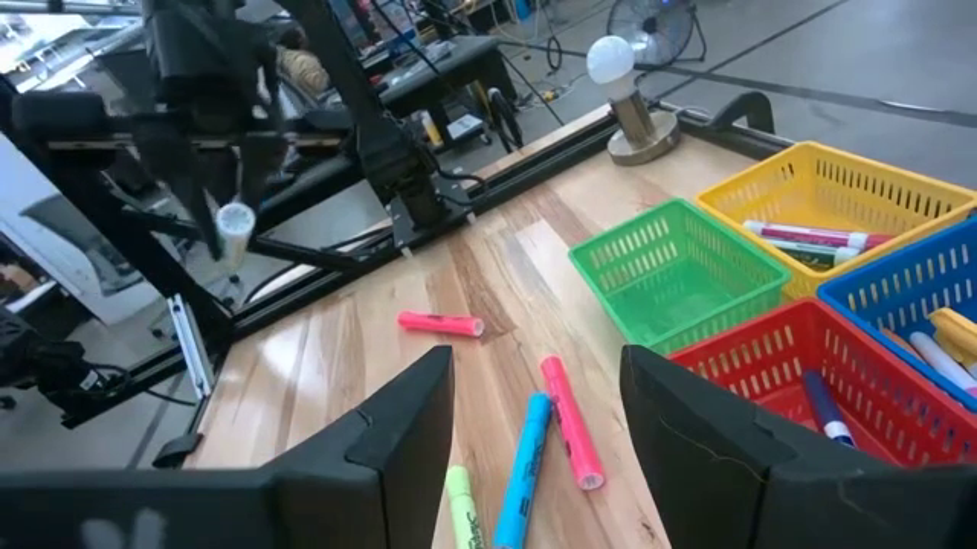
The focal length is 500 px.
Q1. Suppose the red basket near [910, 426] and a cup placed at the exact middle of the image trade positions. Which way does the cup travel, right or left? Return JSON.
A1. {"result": "right"}

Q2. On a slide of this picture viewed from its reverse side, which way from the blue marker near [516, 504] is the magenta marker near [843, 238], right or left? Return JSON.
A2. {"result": "left"}

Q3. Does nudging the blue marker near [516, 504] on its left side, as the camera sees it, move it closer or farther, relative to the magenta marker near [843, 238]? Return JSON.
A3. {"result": "closer"}

